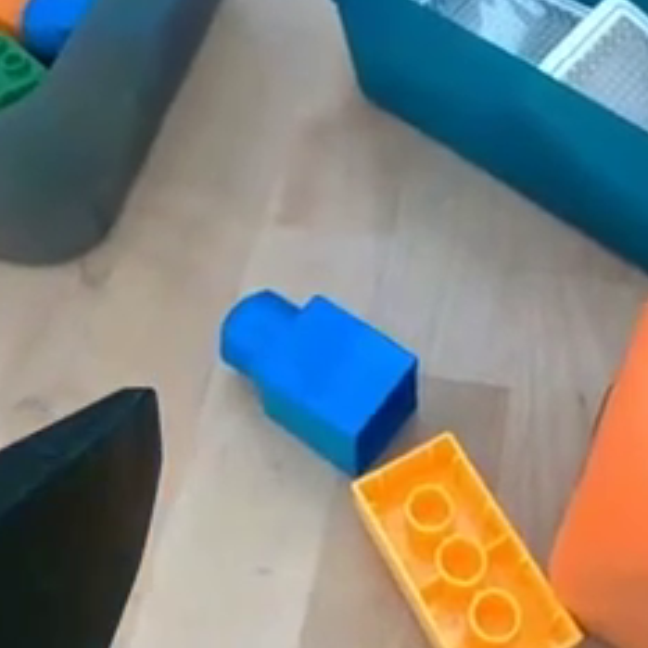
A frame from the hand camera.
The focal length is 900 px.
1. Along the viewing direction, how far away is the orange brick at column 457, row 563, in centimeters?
Around 24.0 centimeters.
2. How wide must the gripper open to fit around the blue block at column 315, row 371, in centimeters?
Around 3.9 centimeters.
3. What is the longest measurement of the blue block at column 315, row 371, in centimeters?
Around 6.2 centimeters.
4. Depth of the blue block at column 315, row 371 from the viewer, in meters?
Around 0.257 meters.
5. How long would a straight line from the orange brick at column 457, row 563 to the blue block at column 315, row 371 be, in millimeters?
Around 65 millimeters.
